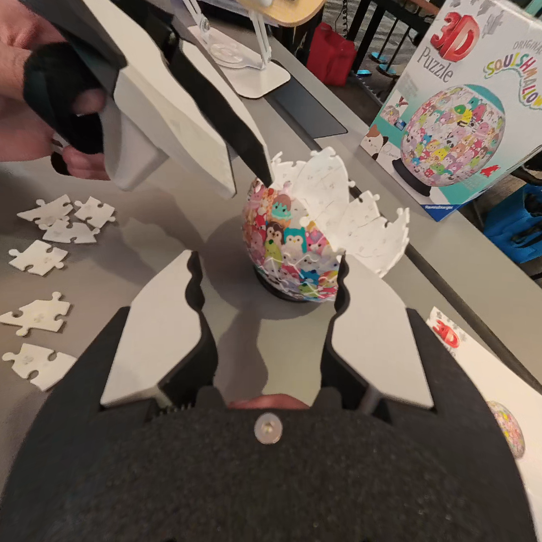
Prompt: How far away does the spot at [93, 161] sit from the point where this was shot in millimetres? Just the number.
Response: 142

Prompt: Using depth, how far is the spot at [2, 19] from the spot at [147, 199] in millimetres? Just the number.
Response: 149

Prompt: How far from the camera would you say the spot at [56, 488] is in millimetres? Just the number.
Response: 44

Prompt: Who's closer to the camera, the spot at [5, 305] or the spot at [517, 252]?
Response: spot at [5, 305]

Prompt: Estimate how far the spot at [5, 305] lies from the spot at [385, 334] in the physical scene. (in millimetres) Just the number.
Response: 256

